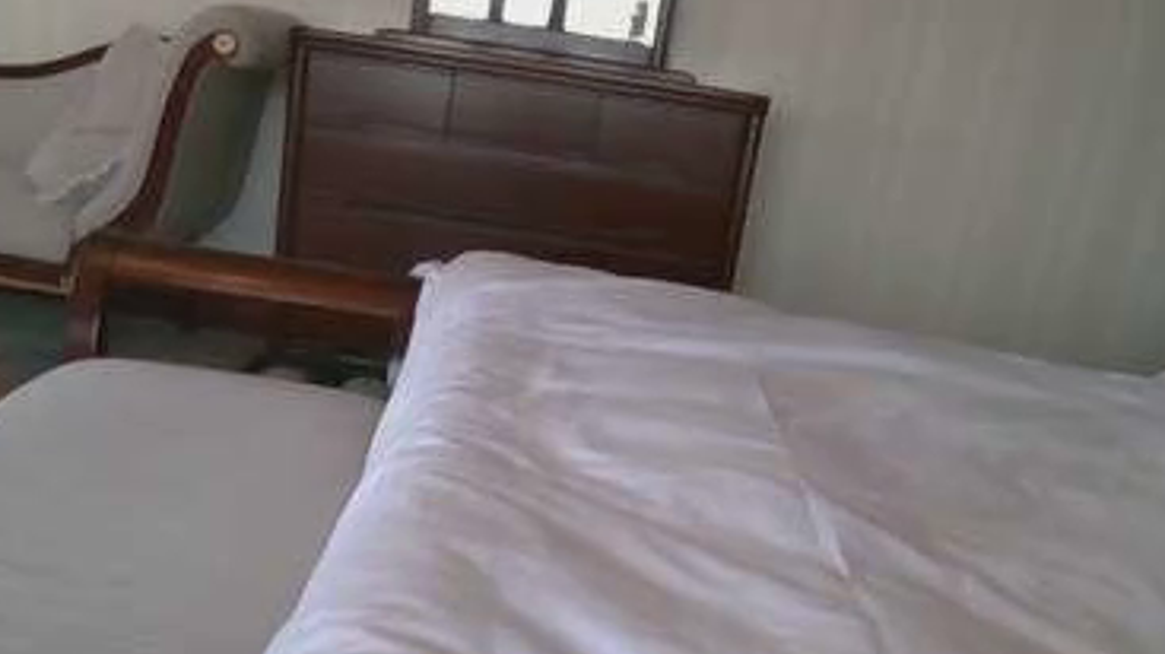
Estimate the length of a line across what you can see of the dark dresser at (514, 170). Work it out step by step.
Physical size ≈ 112.3 cm
Endpoints: (287, 137), (746, 205)
Size in pixels = sqrt((746 - 287)^2 + (205 - 137)^2) = 464 px
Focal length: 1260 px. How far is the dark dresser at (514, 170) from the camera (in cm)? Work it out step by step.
Depth = focal length * physical size / size in pixels = 1260 * 112.3 / 464 = 305.0 cm
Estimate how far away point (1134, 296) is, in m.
3.543
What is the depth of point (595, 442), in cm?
98.8
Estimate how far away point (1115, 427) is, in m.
1.256
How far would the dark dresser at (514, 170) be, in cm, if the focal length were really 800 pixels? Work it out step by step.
Depth = focal length * physical size / size in pixels = 800 * 112.3 / 464 = 193.6 cm
